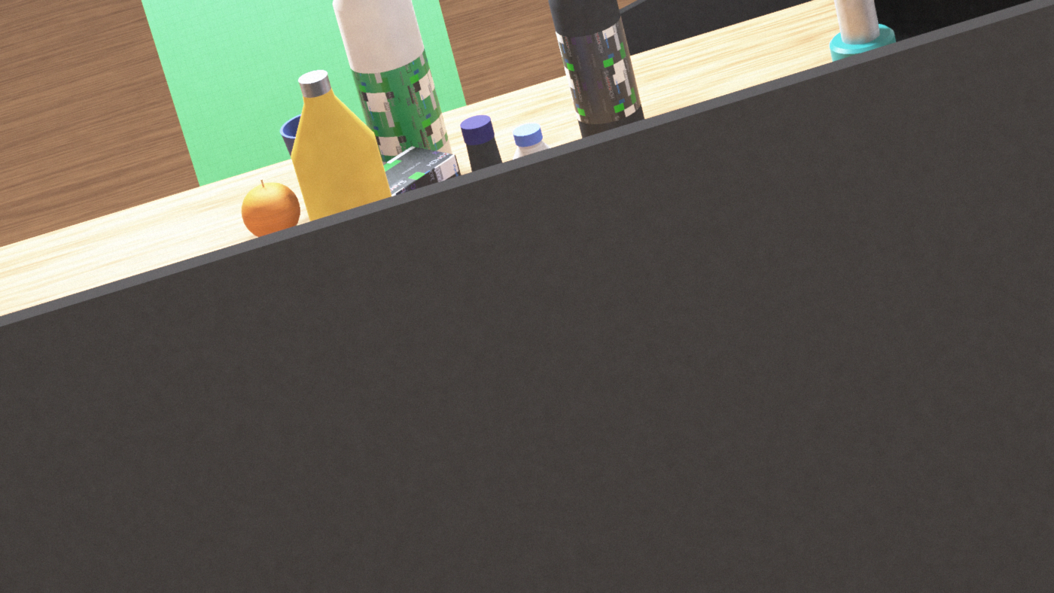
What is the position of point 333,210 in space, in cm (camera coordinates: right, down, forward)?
(-19.6, -8.7, 296.8)

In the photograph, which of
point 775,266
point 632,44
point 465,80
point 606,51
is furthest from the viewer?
point 465,80

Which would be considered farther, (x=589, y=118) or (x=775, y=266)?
(x=589, y=118)

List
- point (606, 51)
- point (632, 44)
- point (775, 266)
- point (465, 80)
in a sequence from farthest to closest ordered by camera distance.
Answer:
1. point (465, 80)
2. point (632, 44)
3. point (606, 51)
4. point (775, 266)

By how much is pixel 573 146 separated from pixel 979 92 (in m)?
0.345

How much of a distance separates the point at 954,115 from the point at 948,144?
2.5 centimetres

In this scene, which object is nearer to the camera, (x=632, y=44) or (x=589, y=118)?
(x=589, y=118)

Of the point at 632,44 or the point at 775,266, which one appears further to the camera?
the point at 632,44

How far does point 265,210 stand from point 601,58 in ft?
1.377

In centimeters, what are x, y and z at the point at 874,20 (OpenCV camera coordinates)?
(40.2, -31.9, 339.6)

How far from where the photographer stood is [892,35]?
340.6 centimetres

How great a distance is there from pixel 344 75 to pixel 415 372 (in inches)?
75.94

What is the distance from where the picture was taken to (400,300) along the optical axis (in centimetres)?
240.8

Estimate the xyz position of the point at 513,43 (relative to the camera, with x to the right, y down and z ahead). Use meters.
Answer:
(-0.028, -0.537, 6.224)

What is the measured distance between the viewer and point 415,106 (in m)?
3.363

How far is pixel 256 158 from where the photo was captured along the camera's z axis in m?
4.343

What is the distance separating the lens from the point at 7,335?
2347 mm

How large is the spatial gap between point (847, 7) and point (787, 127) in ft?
3.260

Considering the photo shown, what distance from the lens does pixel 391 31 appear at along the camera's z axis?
10.889ft

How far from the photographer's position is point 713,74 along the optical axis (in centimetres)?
350.9

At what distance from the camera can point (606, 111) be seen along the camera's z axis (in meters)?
3.349

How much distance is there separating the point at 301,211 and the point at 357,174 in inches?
19.18

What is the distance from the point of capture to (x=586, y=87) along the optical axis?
334.0 centimetres
